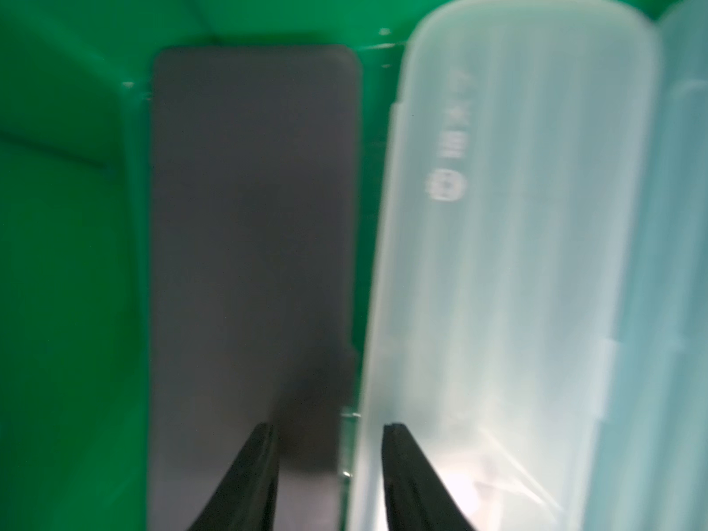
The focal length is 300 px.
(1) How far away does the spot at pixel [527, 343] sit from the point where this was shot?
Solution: ~0.107 meters
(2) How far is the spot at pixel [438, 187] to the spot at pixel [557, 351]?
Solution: ~0.066 meters
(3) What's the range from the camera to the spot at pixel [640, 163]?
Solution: ~0.102 meters
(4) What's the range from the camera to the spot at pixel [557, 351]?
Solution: ~0.107 meters
